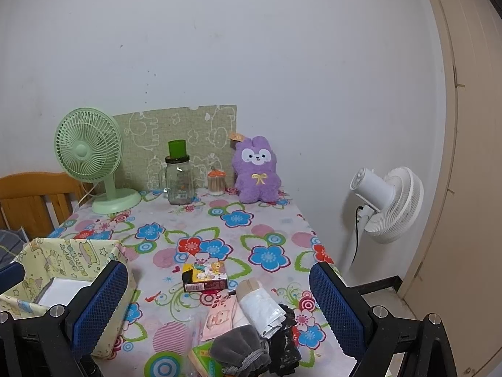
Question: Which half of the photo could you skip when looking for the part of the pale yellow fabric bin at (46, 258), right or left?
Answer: right

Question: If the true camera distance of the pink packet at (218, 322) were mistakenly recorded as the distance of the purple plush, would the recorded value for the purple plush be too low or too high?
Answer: too low

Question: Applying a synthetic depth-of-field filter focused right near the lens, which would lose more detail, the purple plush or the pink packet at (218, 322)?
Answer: the purple plush

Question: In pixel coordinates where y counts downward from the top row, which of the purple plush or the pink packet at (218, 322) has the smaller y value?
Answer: the purple plush

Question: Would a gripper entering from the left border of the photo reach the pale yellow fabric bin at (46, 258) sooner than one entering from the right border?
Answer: yes

